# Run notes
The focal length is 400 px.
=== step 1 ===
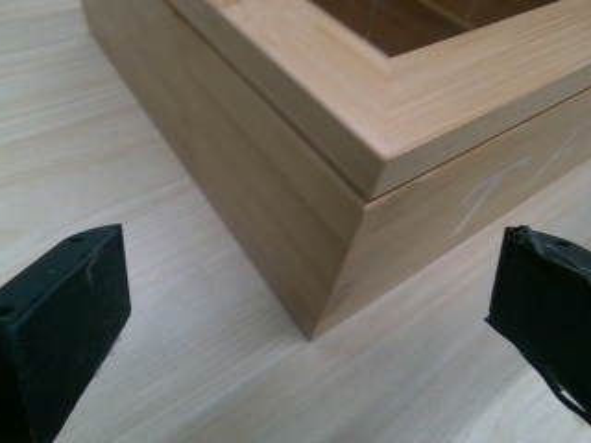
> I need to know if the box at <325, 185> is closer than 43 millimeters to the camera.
No
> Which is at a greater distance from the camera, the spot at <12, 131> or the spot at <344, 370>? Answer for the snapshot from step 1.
The spot at <12, 131>
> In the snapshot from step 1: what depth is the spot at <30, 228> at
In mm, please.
Approx. 152 millimeters
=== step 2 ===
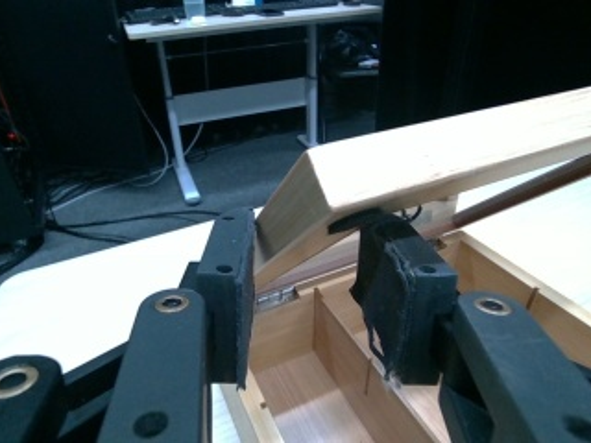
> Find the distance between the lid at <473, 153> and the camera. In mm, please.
Approx. 87 millimeters
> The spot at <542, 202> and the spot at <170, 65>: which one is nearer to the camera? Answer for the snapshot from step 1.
The spot at <170, 65>
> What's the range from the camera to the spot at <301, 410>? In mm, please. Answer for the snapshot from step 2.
Approx. 290 millimeters
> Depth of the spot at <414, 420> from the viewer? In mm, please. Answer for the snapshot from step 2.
Approx. 216 millimeters
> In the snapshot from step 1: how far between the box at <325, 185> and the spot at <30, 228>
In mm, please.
Approx. 128 millimeters
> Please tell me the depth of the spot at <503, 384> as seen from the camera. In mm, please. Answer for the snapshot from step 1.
Approx. 138 millimeters
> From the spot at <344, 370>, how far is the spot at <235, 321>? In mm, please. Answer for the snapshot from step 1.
Approx. 40 millimeters
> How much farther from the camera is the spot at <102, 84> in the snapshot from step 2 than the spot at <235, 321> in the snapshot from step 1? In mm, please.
1501 millimeters
